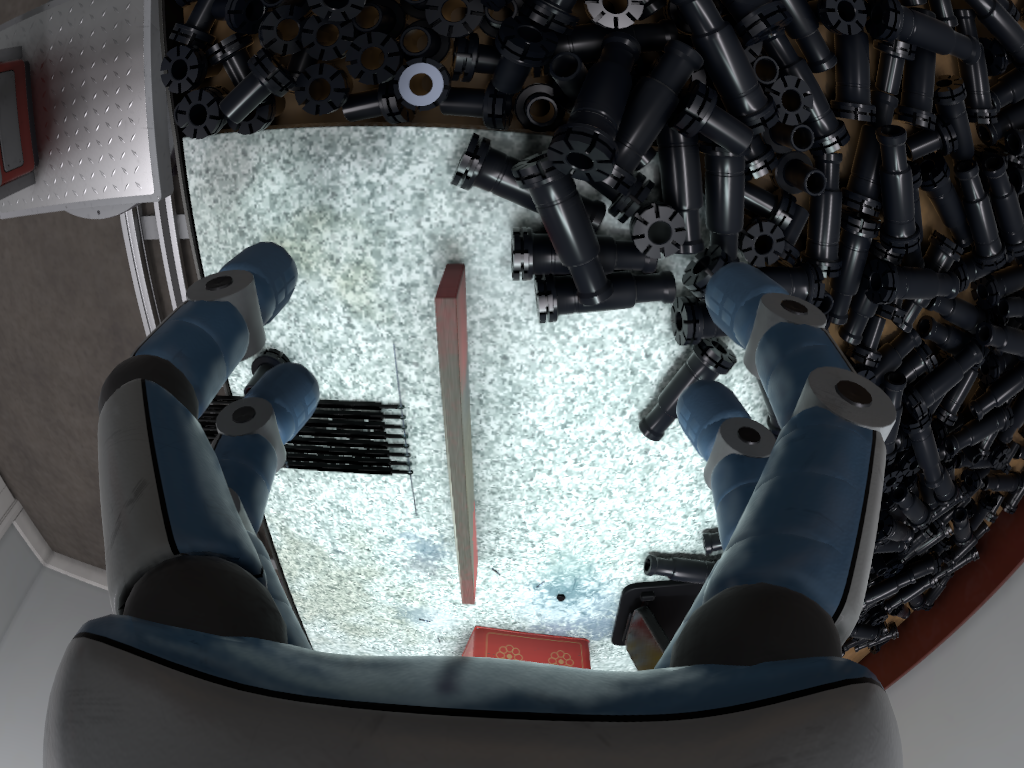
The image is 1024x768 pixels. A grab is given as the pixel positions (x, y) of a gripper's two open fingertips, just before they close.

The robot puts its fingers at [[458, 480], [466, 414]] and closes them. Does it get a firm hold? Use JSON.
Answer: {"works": false, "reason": "too_narrow"}

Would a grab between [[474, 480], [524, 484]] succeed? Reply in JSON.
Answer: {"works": false, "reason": "finger_hits_object"}

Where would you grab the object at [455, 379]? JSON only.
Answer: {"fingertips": [[436, 455], [488, 456]]}

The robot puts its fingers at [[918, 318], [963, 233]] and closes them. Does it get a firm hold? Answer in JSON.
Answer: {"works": false, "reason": "off_balance"}

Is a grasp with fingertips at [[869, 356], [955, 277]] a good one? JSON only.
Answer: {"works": false, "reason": "off_balance"}

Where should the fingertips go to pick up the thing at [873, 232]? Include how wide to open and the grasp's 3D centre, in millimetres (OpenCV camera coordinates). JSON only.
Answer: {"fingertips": [[833, 257], [929, 182]], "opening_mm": 79, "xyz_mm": [202, -90, 220]}

